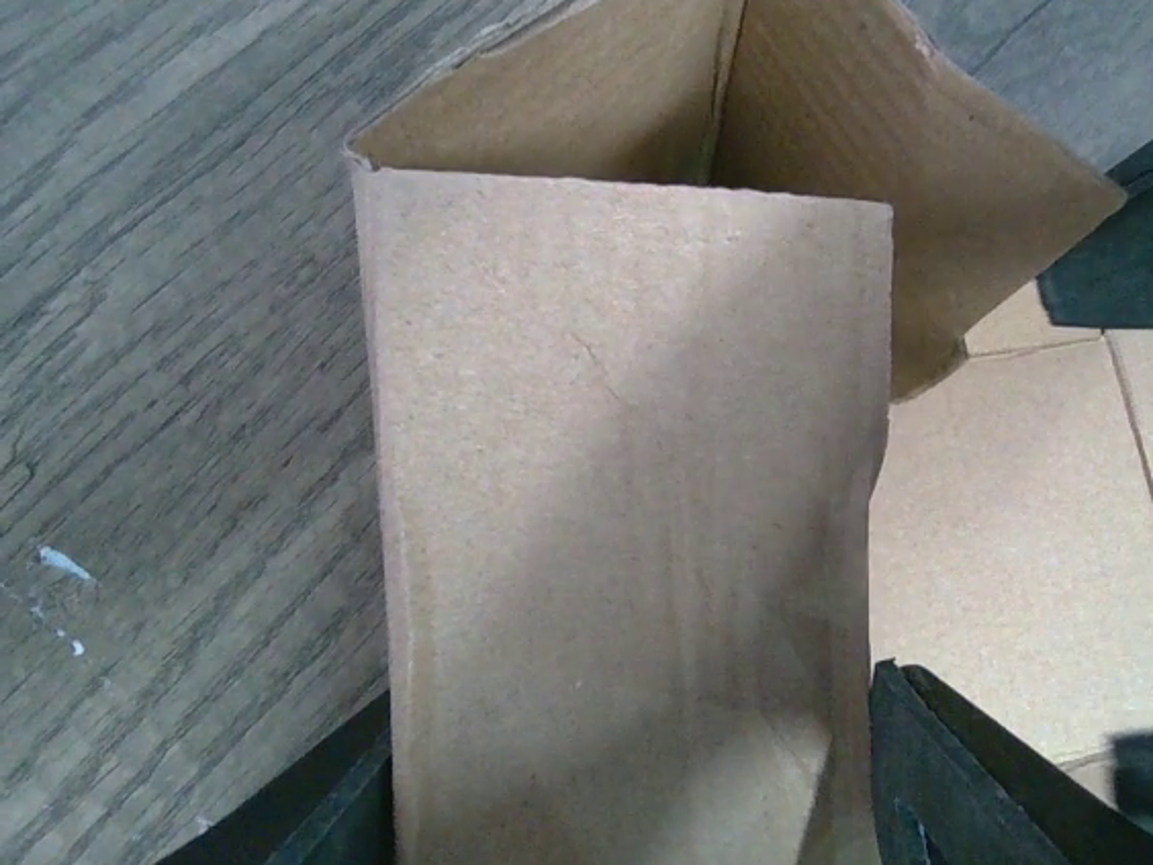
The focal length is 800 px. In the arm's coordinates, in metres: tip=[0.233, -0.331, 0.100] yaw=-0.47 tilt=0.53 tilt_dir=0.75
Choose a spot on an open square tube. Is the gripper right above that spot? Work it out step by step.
Open square tube: pixel (616, 477)
Where the gripper would land: (667, 714)
Offset right in the picture ≈ -0.008 m
Offset up in the picture ≈ 0.027 m
Picture right, in the arm's axes = (cos(yaw), sin(yaw)) = (cos(-0.47), sin(-0.47)) = (0.892, -0.453)
Picture up, in the arm's axes = (-sin(yaw), cos(yaw)) = (0.453, 0.892)
Move = offset right * picture right + offset up * picture up = -0.008 * (0.892, -0.453) + 0.027 * (0.453, 0.892) = (0.005, 0.028) m
Goal = tip + move = (0.233, -0.331) + (0.005, 0.028) = (0.238, -0.303) m
Distance to move = sqrt(0.005^2 + 0.028^2) = 0.028 m
Lined up (within 0.02 m)? 0.028 >= 0.02, so no
